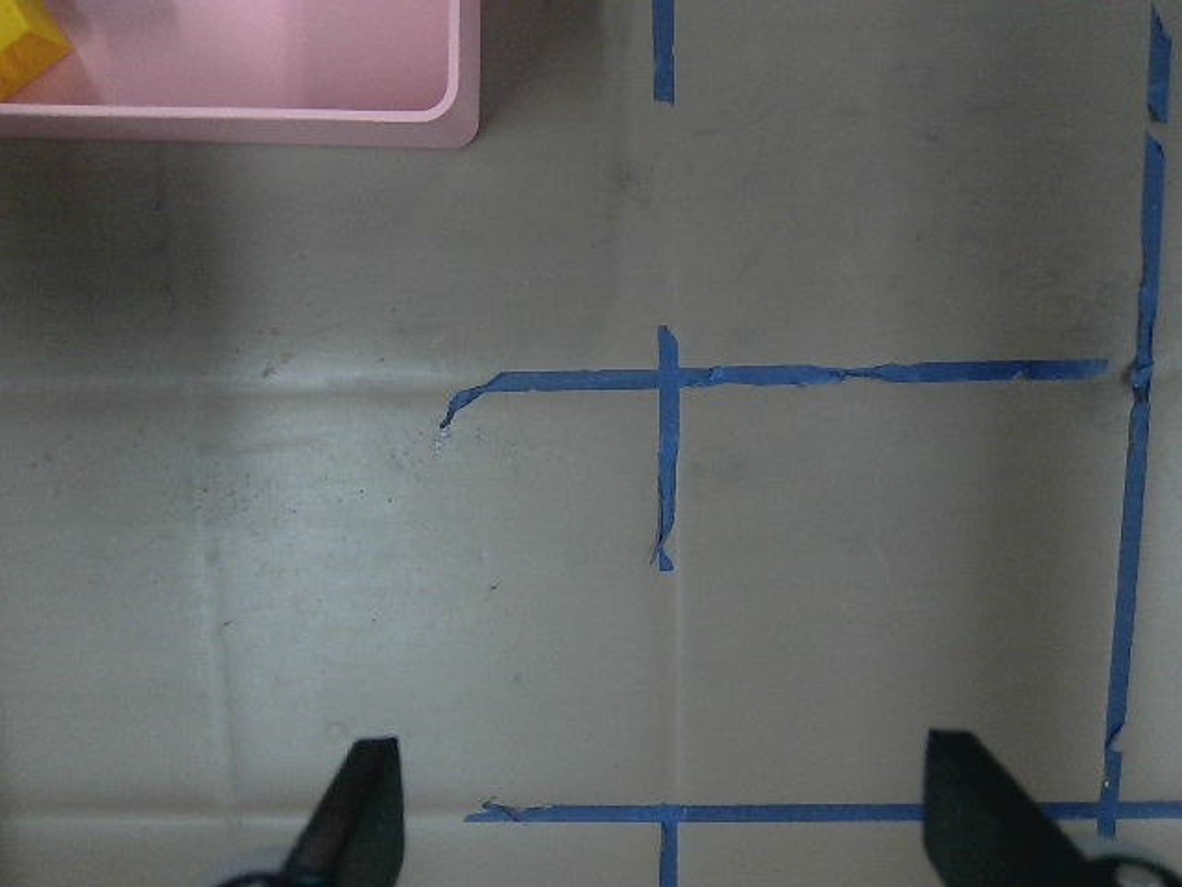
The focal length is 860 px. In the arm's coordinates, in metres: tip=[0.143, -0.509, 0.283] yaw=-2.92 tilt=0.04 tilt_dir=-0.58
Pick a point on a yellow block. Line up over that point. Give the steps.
Yellow block: pixel (34, 41)
Spot straight below the gripper: (636, 513)
Error right in the image ≈ -0.273 m
Error up in the image ≈ 0.232 m
Image right, in the arm's axes = (cos(yaw), sin(yaw)) = (cos(-2.92), sin(-2.92)) = (-0.976, -0.220)
Image up, in the arm's axes = (-sin(yaw), cos(yaw)) = (0.220, -0.976)
Move = error right × image right + error up × image up = -0.273 × (-0.976, -0.220) + 0.232 × (0.220, -0.976) = (0.317, -0.166) m
Target = tip + move = (0.143, -0.509) + (0.317, -0.166) = (0.460, -0.675) m
Distance to move = √(0.317² + (-0.166)²) = 0.358 m
Lined up already (within 0.02 m)? 0.358 ≥ 0.02, so no
